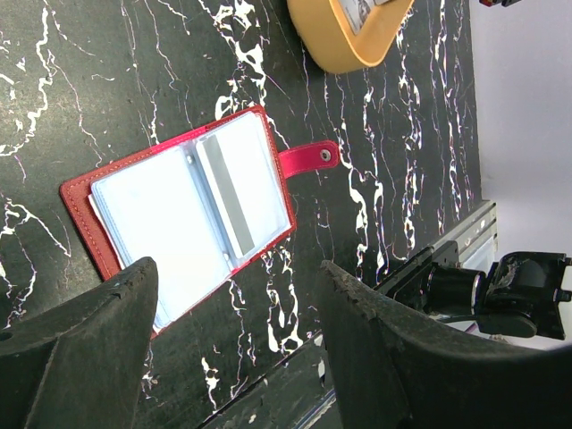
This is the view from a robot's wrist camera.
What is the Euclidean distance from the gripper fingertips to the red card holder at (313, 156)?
about 17.2 centimeters
